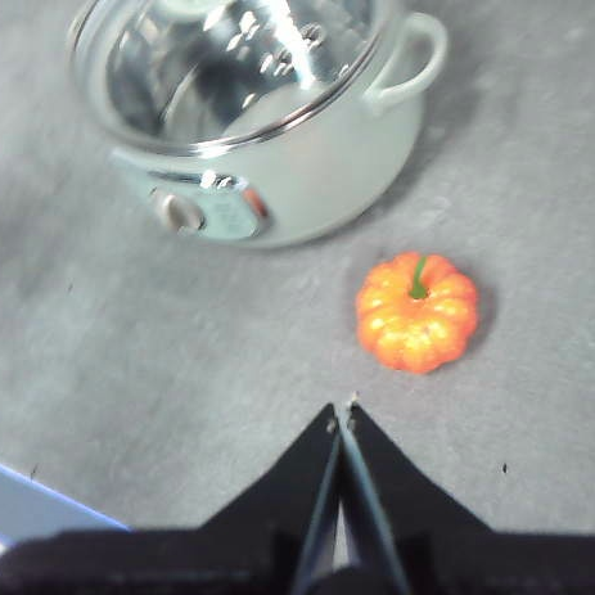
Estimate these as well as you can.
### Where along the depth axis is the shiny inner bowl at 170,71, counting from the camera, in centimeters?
It's about 49.9 centimeters away.

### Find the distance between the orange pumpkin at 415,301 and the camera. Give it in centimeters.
Somewhere near 37.8 centimeters.

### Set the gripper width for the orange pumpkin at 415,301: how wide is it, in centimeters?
7.8 centimeters or so.

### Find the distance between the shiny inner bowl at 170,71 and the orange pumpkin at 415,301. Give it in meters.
0.304 meters or so.

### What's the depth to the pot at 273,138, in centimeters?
35.4 centimeters or so.

